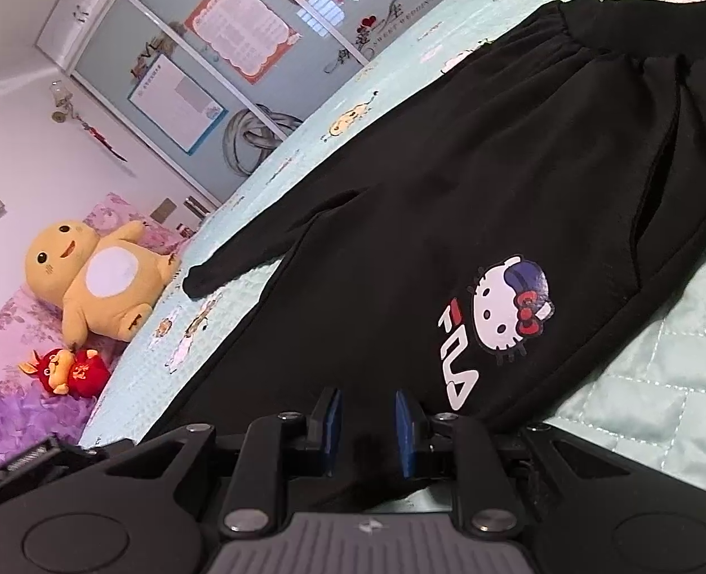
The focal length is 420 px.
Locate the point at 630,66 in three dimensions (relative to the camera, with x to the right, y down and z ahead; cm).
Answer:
(13.6, -11.3, 15.6)

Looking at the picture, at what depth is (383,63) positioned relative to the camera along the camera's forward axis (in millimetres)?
1038

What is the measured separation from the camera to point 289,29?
82.91 inches

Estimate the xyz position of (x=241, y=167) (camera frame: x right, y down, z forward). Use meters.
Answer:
(-0.742, -0.789, 2.654)

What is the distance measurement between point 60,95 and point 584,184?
288.2 cm

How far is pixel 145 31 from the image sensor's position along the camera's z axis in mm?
2094

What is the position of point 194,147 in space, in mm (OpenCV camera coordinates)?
(-1067, -933, 2575)

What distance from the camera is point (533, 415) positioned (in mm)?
117

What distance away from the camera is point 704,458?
0.220 feet

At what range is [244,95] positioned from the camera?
2.366m

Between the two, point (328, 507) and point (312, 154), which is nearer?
point (328, 507)

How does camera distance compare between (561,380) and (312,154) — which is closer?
(561,380)

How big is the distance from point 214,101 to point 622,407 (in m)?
2.762

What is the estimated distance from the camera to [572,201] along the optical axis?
0.468ft

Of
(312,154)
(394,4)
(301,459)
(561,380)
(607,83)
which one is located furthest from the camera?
(394,4)

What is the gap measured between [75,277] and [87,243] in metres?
0.144

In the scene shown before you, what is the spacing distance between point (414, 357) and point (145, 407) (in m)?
0.511

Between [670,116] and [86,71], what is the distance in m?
3.233

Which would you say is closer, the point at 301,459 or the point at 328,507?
the point at 301,459

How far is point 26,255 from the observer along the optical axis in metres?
1.272

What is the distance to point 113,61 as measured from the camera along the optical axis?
2.202 metres

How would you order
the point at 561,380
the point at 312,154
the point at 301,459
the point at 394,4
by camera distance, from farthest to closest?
1. the point at 394,4
2. the point at 312,154
3. the point at 561,380
4. the point at 301,459

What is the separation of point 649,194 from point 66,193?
2455 mm
